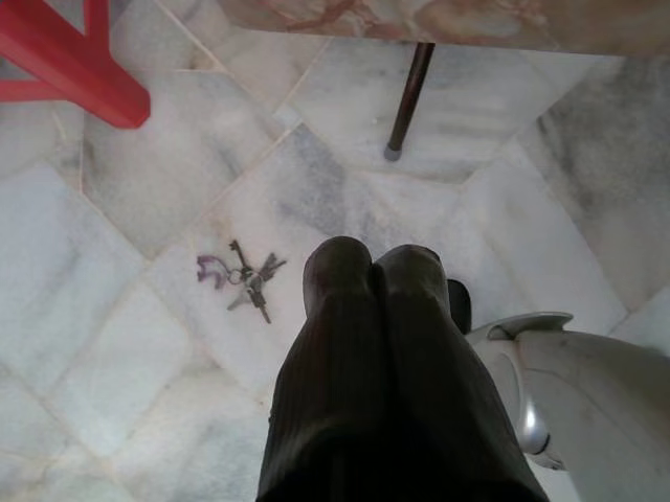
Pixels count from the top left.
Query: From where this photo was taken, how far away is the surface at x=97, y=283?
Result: 0.692 m
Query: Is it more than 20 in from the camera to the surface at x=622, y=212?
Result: yep
